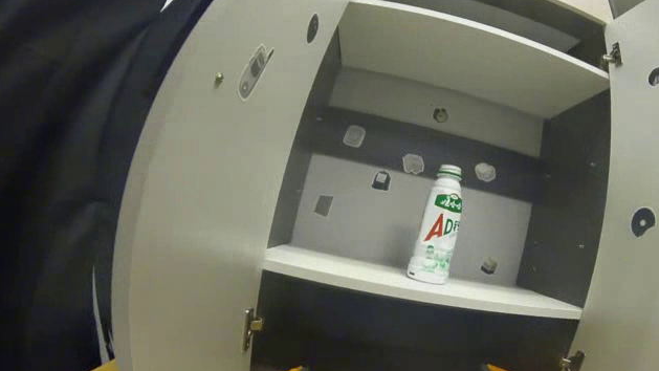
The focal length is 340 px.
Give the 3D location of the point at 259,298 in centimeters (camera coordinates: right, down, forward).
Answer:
(-9.2, 15.3, 38.7)

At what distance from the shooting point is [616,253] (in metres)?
0.321

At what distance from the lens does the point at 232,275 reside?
29.4 cm

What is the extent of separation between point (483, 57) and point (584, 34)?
262 millimetres

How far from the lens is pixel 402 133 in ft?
2.215

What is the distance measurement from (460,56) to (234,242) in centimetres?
51.0

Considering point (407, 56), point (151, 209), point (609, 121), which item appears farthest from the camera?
point (407, 56)

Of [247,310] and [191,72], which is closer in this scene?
[191,72]

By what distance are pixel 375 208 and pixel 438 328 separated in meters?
0.330

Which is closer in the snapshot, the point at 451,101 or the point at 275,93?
the point at 275,93

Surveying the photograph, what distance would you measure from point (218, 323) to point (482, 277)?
1.898 feet

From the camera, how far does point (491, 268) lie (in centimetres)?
64.3

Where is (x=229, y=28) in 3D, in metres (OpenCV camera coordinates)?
(-0.067, -0.111, 0.184)

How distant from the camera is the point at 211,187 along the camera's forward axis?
0.227 m

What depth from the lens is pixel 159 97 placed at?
155 mm

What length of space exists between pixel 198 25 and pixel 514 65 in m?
0.534

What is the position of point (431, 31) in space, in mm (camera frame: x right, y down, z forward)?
(152, -294, 485)

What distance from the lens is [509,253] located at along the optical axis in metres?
0.643

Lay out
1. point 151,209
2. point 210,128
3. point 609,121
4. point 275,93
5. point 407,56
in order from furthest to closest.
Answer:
point 407,56, point 609,121, point 275,93, point 210,128, point 151,209

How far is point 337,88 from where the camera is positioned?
69.1 centimetres

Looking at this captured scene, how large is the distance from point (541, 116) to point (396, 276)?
0.536m

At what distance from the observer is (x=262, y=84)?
0.265 metres

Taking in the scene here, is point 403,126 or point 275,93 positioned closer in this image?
point 275,93
